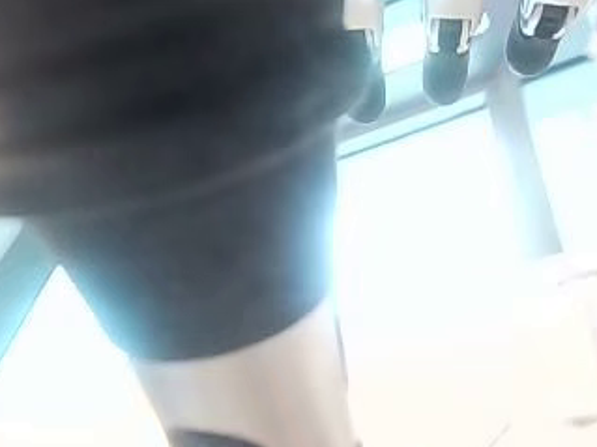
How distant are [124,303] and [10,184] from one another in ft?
0.052

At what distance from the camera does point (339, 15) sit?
0.065 metres

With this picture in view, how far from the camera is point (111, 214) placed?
58mm

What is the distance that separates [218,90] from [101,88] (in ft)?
0.033

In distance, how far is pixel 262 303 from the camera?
0.207 ft

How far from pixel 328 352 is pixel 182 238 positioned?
0.92 inches

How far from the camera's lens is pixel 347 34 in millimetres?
71

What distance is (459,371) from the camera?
0.834 meters

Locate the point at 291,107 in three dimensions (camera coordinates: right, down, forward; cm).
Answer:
(-0.1, -1.2, 6.1)

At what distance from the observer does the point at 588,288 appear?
826mm

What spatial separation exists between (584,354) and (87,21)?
0.845m

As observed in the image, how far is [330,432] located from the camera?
7.2 cm

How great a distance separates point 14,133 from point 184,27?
0.019 metres

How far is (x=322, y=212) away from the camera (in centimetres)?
6.4

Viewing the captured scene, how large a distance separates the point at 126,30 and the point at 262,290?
1.11 inches

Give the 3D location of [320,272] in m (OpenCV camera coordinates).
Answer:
(0.003, 0.006, 0.067)

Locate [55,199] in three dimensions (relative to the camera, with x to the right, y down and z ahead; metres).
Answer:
(-0.023, -0.002, 0.057)

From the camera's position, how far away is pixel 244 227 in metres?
0.060
